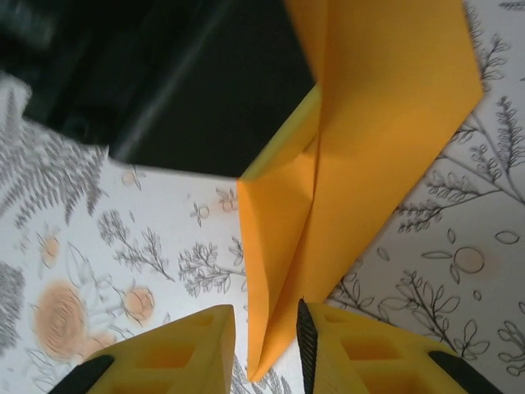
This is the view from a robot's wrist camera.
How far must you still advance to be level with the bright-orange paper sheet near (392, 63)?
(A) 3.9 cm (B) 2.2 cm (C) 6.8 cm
(C)
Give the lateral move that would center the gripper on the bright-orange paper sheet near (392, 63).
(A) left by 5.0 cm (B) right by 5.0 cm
(B)
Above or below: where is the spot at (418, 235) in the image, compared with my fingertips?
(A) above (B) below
(A)
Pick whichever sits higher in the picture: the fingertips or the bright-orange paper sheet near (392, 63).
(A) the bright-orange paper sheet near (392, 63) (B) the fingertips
(A)
